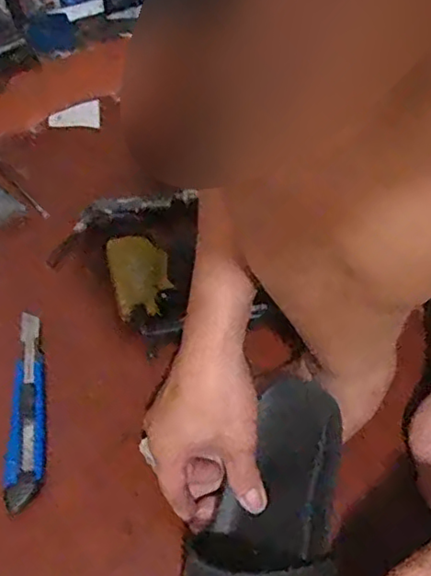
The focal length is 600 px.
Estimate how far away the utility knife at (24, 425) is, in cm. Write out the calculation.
Opposite edges: (36, 315), (18, 513)
True size parallel to the image plane ≈ 17.5 cm
Size in the image = √((36 - 18)² + (513 - 315)²) = 199 px
Distance from the camera = focal length · true size / size in the image = 600 · 17.5 / 199 = 52.8 cm
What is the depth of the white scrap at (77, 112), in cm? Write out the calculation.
Opposite edges: (47, 118), (100, 118)
True size parallel to the image plane ≈ 6.6 cm
Size in the image = 100 - 47 = 53 px
Distance from the camera = focal length · true size / size in the image = 600 · 6.6 / 53 = 74.7 cm
